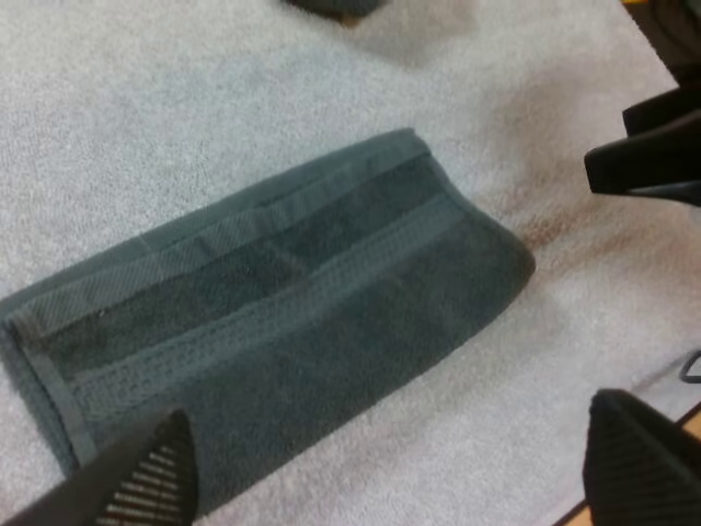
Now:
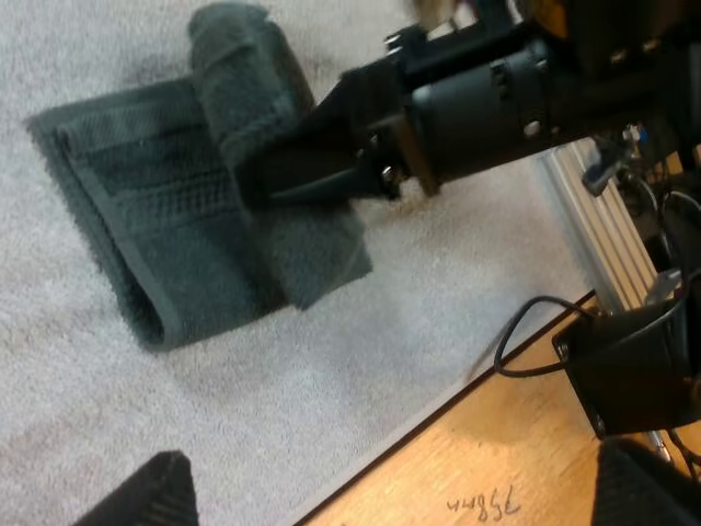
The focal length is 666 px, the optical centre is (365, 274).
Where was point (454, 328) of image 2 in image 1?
hidden
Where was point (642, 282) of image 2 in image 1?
out of view
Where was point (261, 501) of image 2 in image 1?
out of view
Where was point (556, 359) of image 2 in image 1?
out of view
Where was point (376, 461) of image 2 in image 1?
out of view
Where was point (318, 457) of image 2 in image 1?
out of view
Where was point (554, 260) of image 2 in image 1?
out of view
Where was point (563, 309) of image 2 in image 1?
out of view
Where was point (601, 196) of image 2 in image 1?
out of view
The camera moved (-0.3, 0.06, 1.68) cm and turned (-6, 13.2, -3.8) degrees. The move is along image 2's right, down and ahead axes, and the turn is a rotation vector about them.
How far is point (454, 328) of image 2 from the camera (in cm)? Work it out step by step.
In image 1: hidden, so can't triangulate
Estimated depth: about 42.1 cm
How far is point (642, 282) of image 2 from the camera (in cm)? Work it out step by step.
In image 1: out of view, so can't triangulate
Estimated depth: about 52.2 cm
